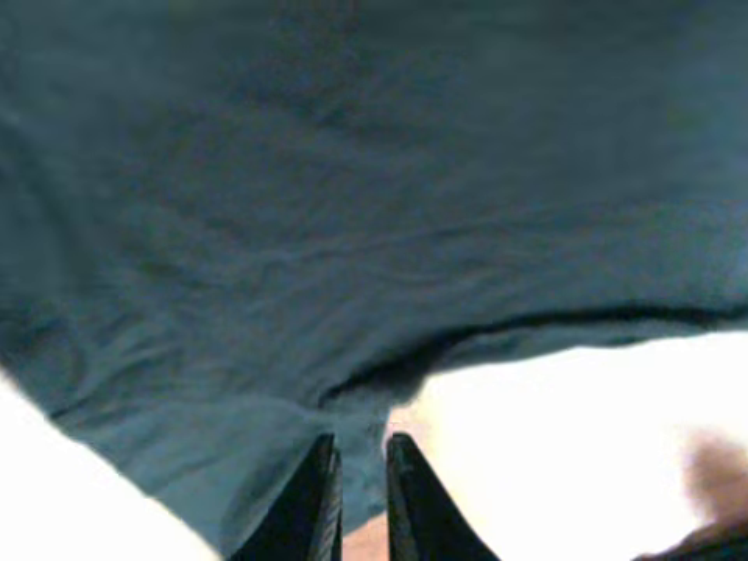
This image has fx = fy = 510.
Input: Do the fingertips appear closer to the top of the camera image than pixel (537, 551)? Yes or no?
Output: Yes.
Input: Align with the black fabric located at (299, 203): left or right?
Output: That's left.
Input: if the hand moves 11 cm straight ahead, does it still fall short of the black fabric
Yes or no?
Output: Yes.
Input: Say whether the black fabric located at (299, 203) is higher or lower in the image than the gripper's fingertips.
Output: In the image, the black fabric located at (299, 203) appears higher than the gripper's fingertips.
